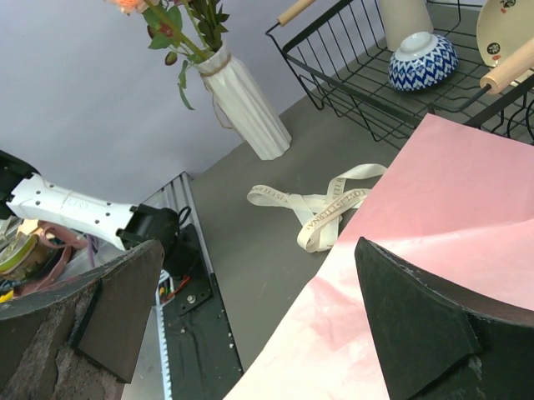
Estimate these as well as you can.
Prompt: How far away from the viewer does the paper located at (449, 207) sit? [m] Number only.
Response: 0.373

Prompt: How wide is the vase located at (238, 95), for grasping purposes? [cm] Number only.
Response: 7.8

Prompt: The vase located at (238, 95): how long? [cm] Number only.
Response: 23.0

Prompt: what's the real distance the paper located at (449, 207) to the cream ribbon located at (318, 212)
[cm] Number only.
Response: 20.4

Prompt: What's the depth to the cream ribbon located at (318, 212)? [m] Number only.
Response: 0.533

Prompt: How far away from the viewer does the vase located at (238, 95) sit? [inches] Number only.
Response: 22.6

